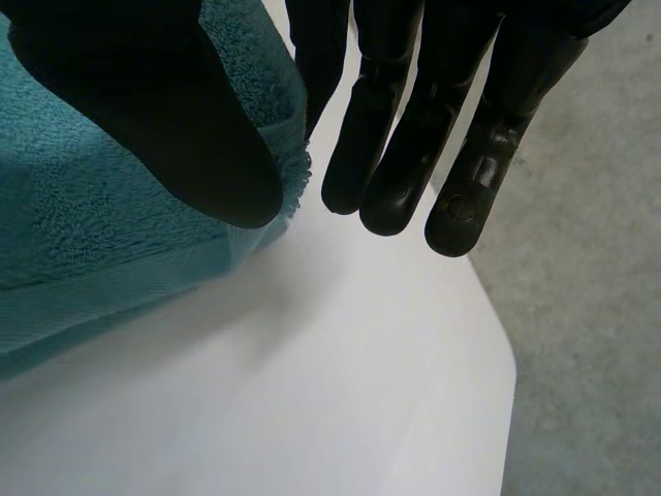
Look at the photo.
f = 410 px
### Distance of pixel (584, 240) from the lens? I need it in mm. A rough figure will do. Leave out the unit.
479

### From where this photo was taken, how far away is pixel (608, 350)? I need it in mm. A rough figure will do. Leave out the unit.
494

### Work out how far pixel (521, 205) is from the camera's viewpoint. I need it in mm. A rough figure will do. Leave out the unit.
504

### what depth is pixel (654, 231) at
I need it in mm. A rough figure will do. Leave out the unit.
442

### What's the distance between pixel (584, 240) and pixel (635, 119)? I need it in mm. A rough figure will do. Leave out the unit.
139

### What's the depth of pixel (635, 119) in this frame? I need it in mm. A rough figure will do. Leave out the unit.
426

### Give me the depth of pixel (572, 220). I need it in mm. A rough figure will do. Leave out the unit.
480

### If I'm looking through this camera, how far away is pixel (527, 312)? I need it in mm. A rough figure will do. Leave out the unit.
534

